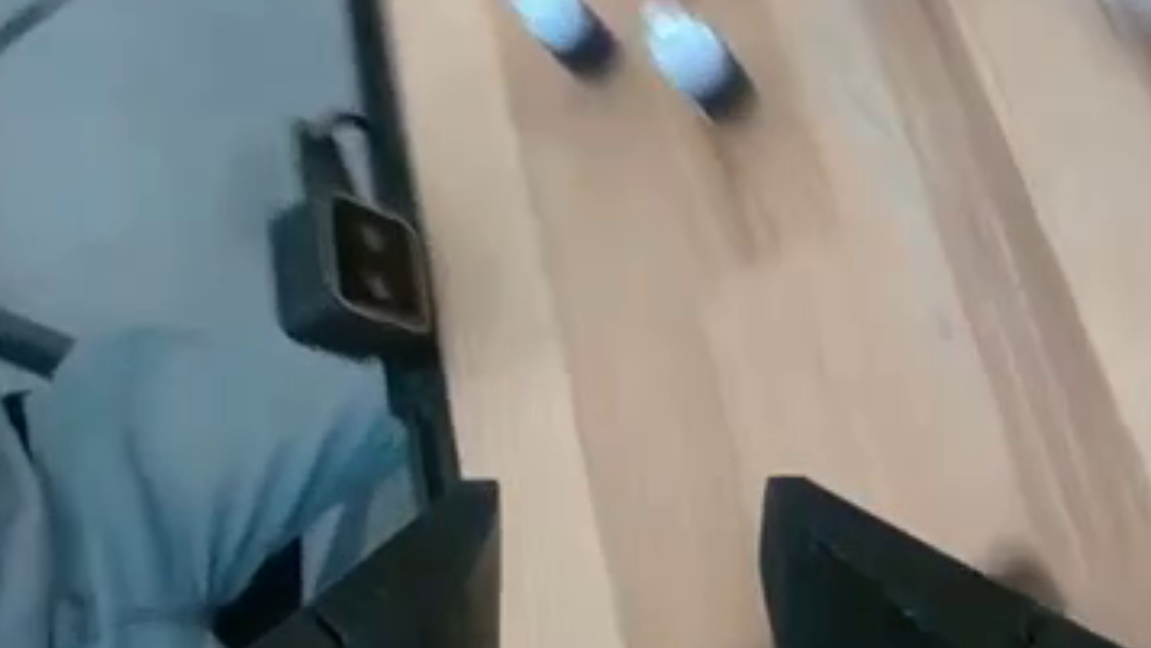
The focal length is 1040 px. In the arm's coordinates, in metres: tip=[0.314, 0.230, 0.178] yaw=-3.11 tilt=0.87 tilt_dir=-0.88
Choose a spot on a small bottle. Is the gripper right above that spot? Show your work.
Small bottle: pixel (556, 14)
Going straight down, the gripper lands at: (1004, 592)
Error right in the picture ≈ -0.099 m
Error up in the picture ≈ 0.173 m
Picture right, in the arm's axes = (cos(yaw), sin(yaw)) = (cos(-3.11), sin(-3.11)) = (-1.000, -0.032)
Picture up, in the arm's axes = (-sin(yaw), cos(yaw)) = (0.032, -1.000)
Move = error right · picture right + error up · picture up = -0.099 · (-1.000, -0.032) + 0.173 · (0.032, -1.000) = (0.105, -0.170) m
Target = tip + move = (0.314, 0.230) + (0.105, -0.170) = (0.419, 0.060) m
Length of the move = √(0.105² + (-0.170)²) = 0.200 m
Lined up (within 0.02 m)? 0.200 ≥ 0.02, so no
